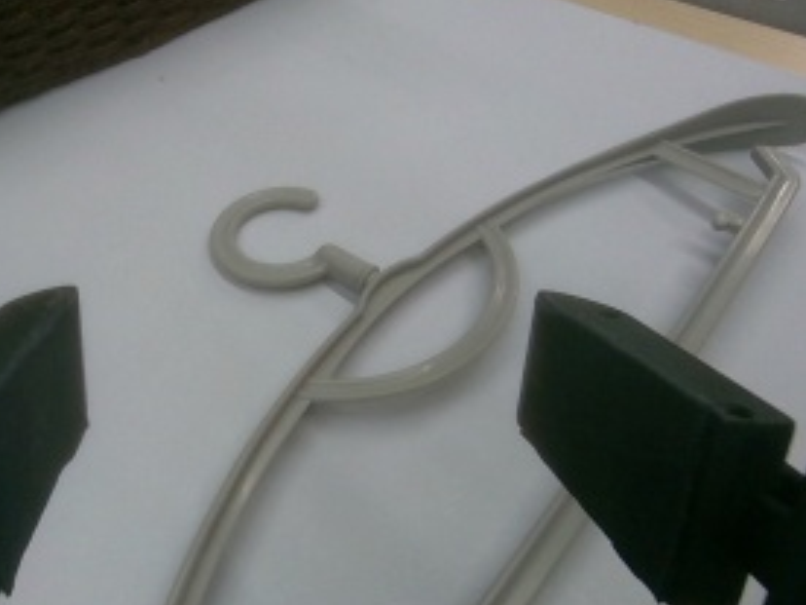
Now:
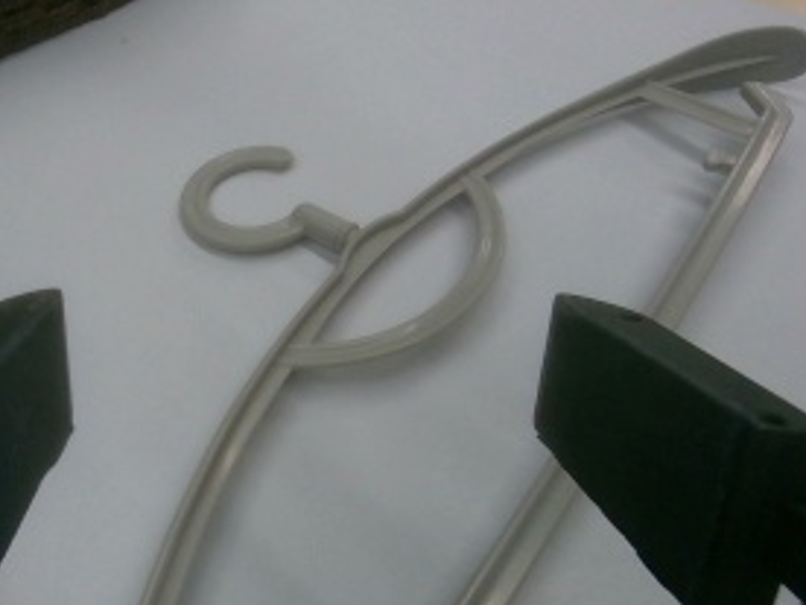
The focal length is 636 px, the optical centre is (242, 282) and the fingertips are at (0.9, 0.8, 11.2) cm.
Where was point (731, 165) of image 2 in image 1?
[739, 225]
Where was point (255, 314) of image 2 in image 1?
[277, 348]
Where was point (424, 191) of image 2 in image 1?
[443, 237]
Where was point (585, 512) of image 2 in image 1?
[587, 552]
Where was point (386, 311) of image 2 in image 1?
[403, 350]
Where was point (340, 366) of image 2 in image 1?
[357, 401]
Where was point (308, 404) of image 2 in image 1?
[326, 436]
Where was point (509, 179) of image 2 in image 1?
[524, 229]
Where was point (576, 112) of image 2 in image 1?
[593, 167]
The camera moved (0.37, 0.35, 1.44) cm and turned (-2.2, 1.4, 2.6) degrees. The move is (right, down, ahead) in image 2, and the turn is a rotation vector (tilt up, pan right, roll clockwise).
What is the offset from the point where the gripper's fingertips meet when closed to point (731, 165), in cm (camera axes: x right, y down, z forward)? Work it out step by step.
Match in image 1: (739, 225)
Lens distortion: small
Without the rotation = (739, 225) rotated by (2.2, -1.4, -2.6) degrees = (713, 180)
Shift in x = 713 - 731 = -18 px
Pixels from centre = 713 - 242 = 471 px
Depth = (focal length * move right - pixels from centre * move ahead) / shift = (636 * 0.37 - 471 * 1.44) / (-18) = (235.32 - 678.24) / (-18) = -442.92 / (-18) = 24.6 cm
Right of the camera: about 19.1 cm
Down from the camera: about -4.6 cm
Offset = (right, down, depth) - fingertips = (19.1, -4.6, 24.6) - (0.9, 0.8, 11.2) = (18.2, -5.4, 13.4) cm
Between the fingers? no
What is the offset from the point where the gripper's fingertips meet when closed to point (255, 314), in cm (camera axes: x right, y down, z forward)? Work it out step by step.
Match in image 1: (277, 348)
Lens distortion: small, but the shift is too small to rely on once the turn is undone
Depth: about 23.2 cm
Right of the camera = (x - centre x) * depth / focal length = (255 - 242) * 23.2 / 636 = 0.5 cm
Down from the camera = (y - centre y) * depth / focal length = (314 - 282) * 23.2 / 636 = 1.2 cm
Offset = (right, down, depth) - fingertips = (0.5, 1.2, 23.2) - (0.9, 0.8, 11.2) = (-0.4, 0.4, 12.0) cm
Between the fingers? no
